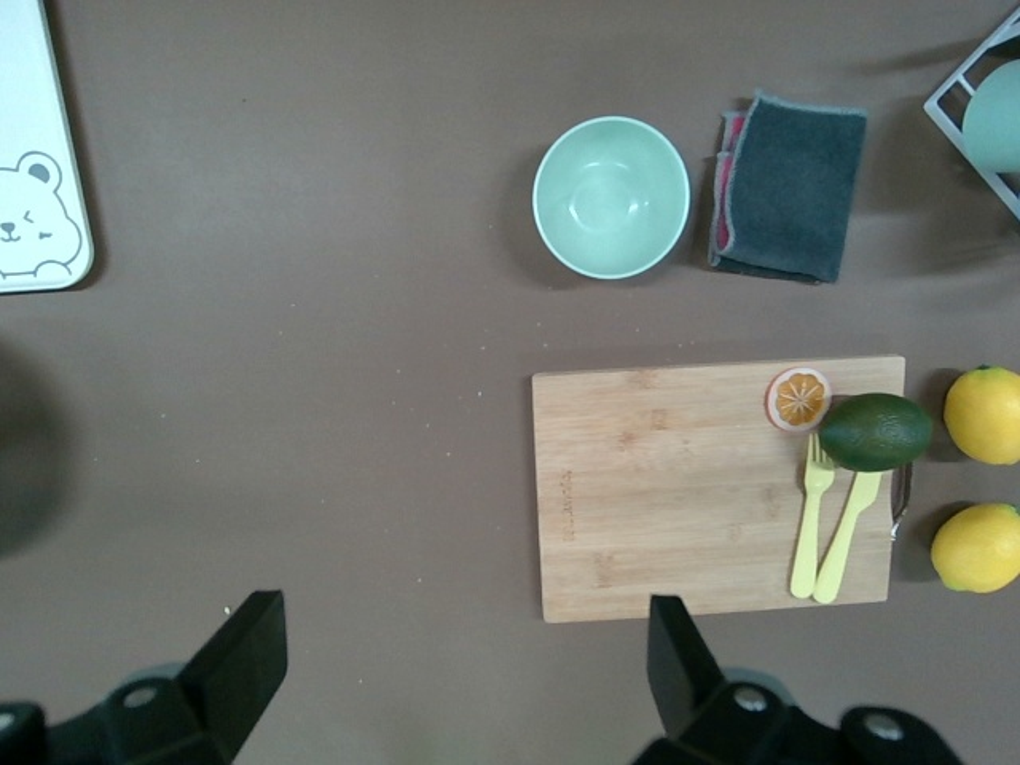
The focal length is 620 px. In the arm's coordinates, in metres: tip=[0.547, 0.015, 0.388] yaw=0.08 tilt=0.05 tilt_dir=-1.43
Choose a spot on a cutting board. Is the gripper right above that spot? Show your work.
Cutting board: at (666, 478)
Where the gripper would land: (495, 378)
Error right in the image ≈ 0.153 m
Error up in the image ≈ -0.092 m
Image right, in the arm's axes = (cos(yaw), sin(yaw)) = (cos(0.08), sin(0.08)) = (0.997, 0.080)
Image up, in the arm's axes = (-sin(yaw), cos(yaw)) = (-0.080, 0.997)
Move = error right * image right + error up * image up = 0.153 * (0.997, 0.080) + (-0.092) * (-0.080, 0.997) = (0.160, -0.079) m
Goal = tip + move = (0.547, 0.015) + (0.160, -0.079) = (0.707, -0.064) m
Length of the move = sqrt(0.160^2 + (-0.079)^2) = 0.178 m
Lined up (within 0.02 m)? 0.178 >= 0.02, so no
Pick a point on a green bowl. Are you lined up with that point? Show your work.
Green bowl: at (611, 198)
Where the gripper would land: (495, 378)
Error right in the image ≈ 0.098 m
Error up in the image ≈ 0.153 m
Image right, in the arm's axes = (cos(yaw), sin(yaw)) = (cos(0.08), sin(0.08)) = (0.997, 0.080)
Image up, in the arm's axes = (-sin(yaw), cos(yaw)) = (-0.080, 0.997)
Move = error right * image right + error up * image up = 0.098 * (0.997, 0.080) + 0.153 * (-0.080, 0.997) = (0.085, 0.160) m
Goal = tip + move = (0.547, 0.015) + (0.085, 0.160) = (0.632, 0.175) m
Length of the move = sqrt(0.085^2 + 0.160^2) = 0.181 m
Lined up (within 0.02 m)? 0.181 >= 0.02, so no
